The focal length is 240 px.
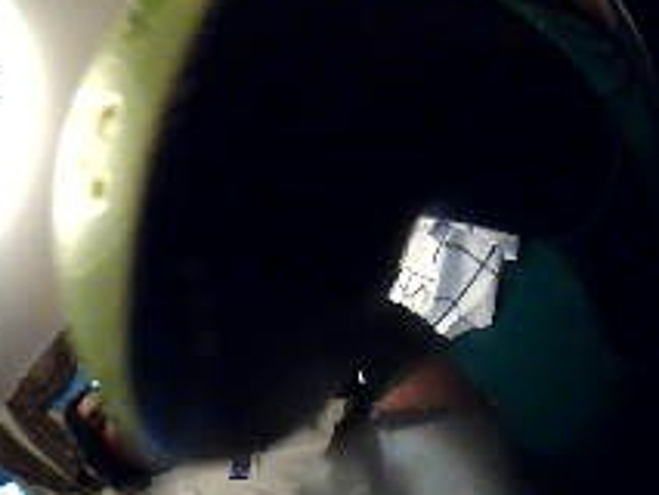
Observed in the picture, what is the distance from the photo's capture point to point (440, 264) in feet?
0.74

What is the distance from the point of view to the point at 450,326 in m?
0.25

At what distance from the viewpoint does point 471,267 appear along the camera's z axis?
22.1cm

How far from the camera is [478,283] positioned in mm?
218

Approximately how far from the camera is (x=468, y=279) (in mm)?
226
